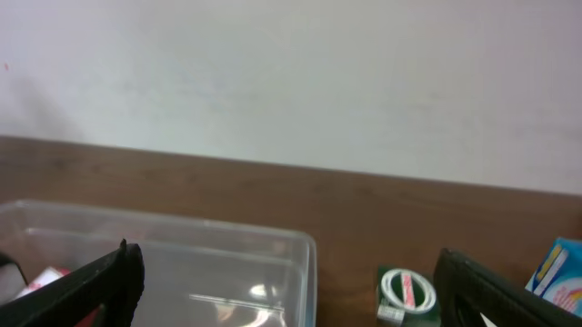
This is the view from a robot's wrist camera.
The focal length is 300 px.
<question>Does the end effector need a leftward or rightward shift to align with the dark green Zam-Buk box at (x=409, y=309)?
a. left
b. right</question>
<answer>b. right</answer>
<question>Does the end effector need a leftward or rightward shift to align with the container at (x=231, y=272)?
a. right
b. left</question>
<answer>b. left</answer>
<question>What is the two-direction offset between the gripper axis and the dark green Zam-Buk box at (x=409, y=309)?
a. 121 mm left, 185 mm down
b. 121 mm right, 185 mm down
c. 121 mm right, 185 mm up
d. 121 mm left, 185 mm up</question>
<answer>b. 121 mm right, 185 mm down</answer>
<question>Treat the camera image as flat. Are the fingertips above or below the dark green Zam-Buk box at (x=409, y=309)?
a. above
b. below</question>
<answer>a. above</answer>
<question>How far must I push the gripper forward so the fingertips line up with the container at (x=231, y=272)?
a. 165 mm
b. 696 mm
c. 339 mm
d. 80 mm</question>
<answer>a. 165 mm</answer>
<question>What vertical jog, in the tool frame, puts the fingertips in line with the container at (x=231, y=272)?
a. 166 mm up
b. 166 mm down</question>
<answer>b. 166 mm down</answer>
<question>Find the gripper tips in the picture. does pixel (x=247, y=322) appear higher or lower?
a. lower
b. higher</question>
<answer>a. lower</answer>
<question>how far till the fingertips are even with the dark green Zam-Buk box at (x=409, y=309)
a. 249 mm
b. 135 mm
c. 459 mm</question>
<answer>b. 135 mm</answer>
